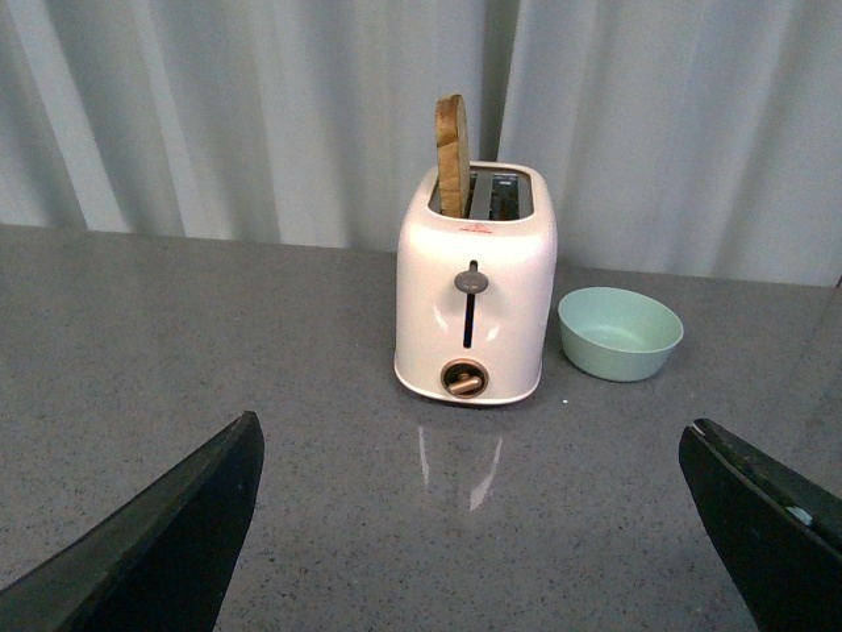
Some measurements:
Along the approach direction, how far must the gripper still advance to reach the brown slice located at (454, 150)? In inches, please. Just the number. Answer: 13.9
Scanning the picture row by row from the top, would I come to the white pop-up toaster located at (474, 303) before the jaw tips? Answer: yes
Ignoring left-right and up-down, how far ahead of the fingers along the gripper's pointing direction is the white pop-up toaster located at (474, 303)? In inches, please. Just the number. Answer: 10.5
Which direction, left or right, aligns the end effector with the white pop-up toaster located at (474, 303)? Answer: right
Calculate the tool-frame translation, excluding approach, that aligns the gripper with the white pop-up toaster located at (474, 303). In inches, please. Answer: right 1.2, down 4.4
